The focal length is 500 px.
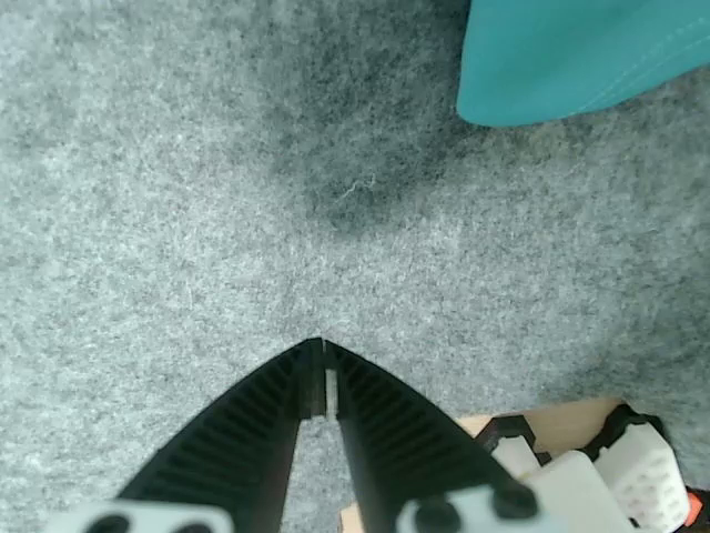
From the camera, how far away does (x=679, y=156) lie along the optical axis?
5.97 inches

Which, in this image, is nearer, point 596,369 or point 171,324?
point 171,324

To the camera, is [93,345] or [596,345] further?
[596,345]

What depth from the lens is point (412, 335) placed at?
169mm

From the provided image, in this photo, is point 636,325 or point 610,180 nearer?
point 610,180

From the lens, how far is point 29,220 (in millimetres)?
137

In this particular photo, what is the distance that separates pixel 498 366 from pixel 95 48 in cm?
15.4

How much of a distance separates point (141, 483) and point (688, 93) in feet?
0.545

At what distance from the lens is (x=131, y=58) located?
12.1cm

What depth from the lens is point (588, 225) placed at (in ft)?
0.521

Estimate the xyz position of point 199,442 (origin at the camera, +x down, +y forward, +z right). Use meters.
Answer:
(0.032, 0.092, -0.028)

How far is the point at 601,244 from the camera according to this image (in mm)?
163

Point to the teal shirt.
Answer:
(577, 57)

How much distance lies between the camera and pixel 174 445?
0.090m

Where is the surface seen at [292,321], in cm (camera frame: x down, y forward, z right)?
(1.7, 16.3, -2.0)

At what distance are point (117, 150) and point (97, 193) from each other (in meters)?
0.014

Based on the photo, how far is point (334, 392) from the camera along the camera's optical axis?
0.119 m

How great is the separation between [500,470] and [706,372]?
150 mm
